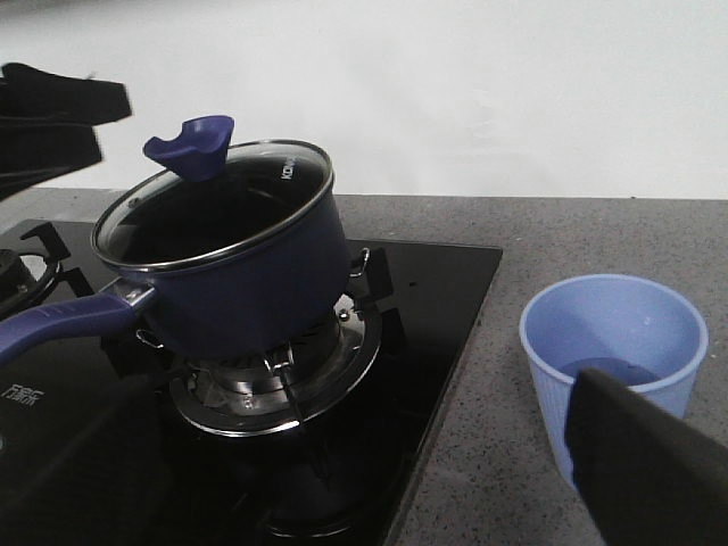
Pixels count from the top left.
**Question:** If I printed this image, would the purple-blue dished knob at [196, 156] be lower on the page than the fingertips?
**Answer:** No.

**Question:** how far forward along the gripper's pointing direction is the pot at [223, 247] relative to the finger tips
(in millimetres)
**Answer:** Looks like 210 mm.

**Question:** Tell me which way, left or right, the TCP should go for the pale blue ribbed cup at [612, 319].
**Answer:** Right, judging by the image.

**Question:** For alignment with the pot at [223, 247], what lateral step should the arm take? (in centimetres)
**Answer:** 8.2 cm left.

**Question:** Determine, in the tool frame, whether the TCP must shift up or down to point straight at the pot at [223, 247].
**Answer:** Move the gripper down.

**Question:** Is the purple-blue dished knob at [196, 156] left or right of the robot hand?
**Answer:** Looks like left.

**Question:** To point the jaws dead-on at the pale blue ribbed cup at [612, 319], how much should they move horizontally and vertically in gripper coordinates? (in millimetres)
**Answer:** It's 137 mm right and 68 mm down.

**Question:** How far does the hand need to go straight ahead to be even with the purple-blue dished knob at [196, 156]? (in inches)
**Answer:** 10.5 in ahead.

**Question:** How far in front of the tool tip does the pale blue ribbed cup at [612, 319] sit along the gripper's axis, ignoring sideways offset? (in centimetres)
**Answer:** Approx. 17.8 cm.

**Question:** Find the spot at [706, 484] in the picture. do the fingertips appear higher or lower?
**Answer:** In the picture, the fingertips appear higher than the spot at [706, 484].

